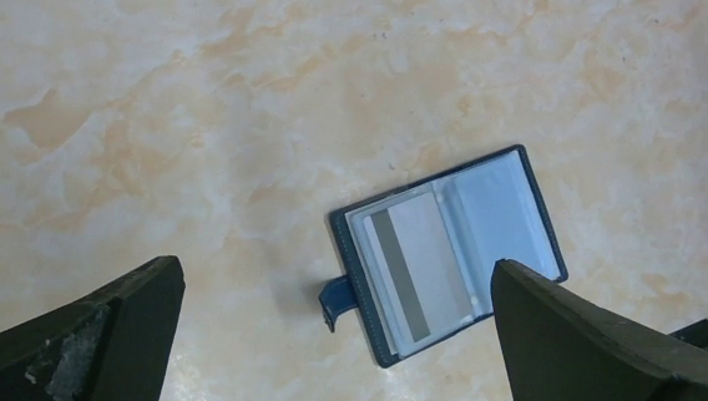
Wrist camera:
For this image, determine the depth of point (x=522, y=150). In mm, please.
390 mm
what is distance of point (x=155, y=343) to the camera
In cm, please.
12.7 cm
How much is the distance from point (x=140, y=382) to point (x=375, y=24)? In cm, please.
29.7 cm
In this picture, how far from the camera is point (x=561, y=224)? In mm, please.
403 mm
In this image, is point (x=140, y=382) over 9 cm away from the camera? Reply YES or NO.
YES
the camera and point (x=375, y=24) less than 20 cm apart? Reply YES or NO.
NO
